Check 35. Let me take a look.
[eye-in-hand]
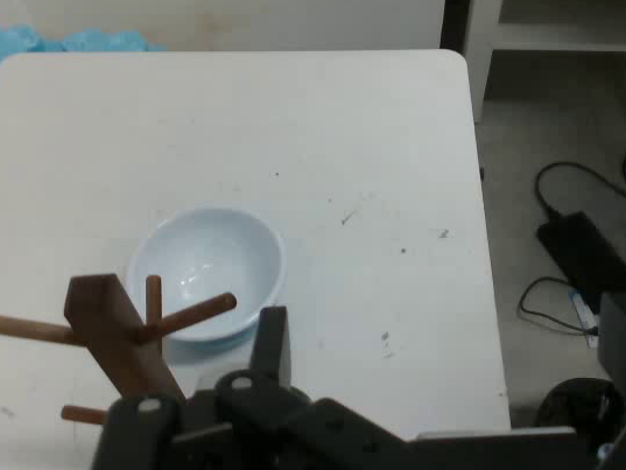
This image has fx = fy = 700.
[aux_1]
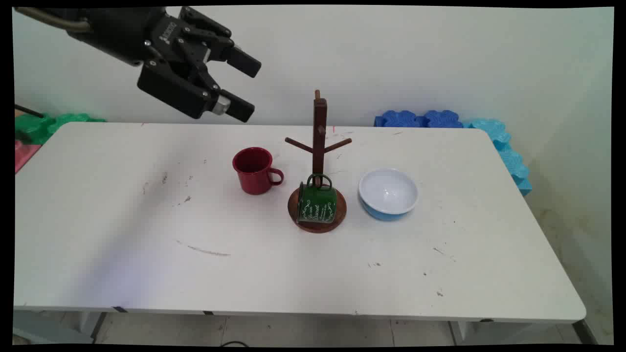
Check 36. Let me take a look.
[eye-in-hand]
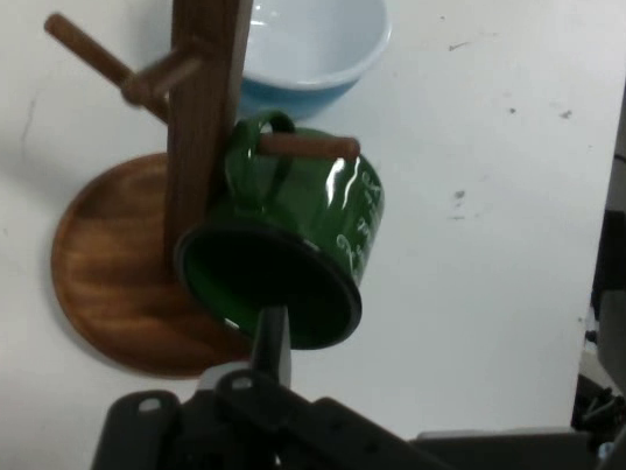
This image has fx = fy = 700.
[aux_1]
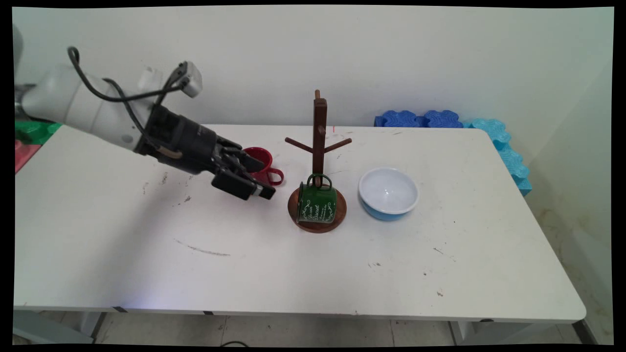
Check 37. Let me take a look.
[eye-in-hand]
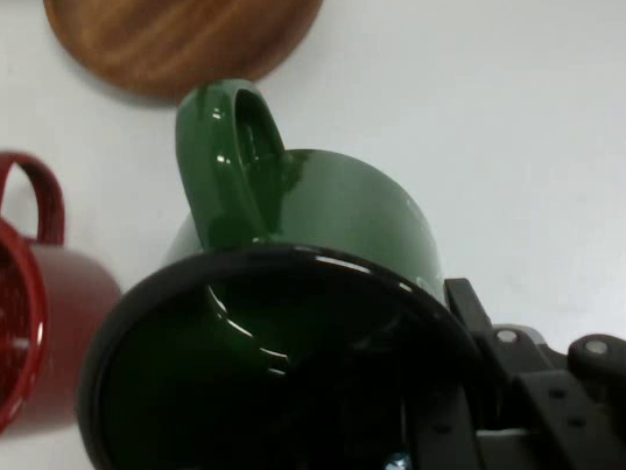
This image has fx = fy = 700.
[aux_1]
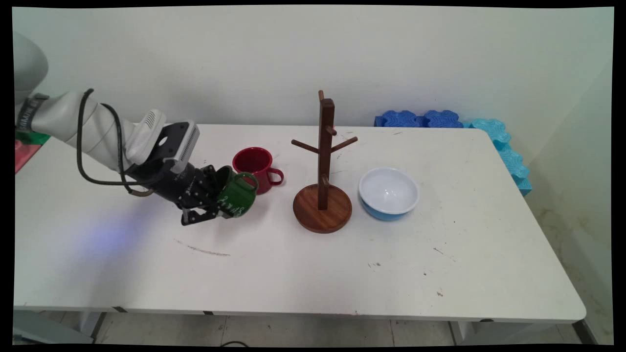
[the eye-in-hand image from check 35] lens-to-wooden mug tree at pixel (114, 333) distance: 35.2 centimeters.
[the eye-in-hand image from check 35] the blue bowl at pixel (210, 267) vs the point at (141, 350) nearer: The point at (141, 350).
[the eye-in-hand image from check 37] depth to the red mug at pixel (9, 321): 32.6 centimeters.
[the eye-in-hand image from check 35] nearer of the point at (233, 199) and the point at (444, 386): The point at (444, 386).
